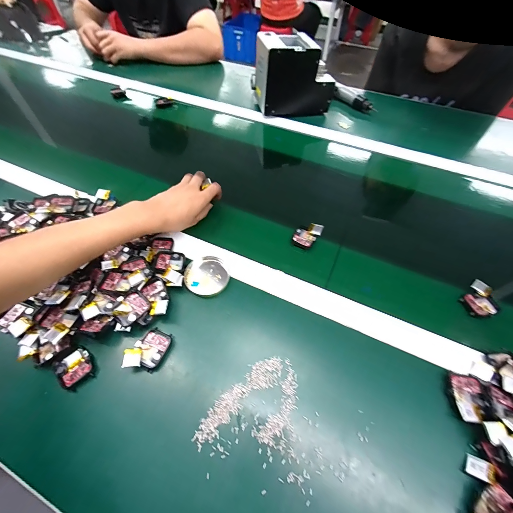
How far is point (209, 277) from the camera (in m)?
0.374
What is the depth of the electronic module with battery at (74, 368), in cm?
30.3
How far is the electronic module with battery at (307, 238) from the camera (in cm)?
43.2
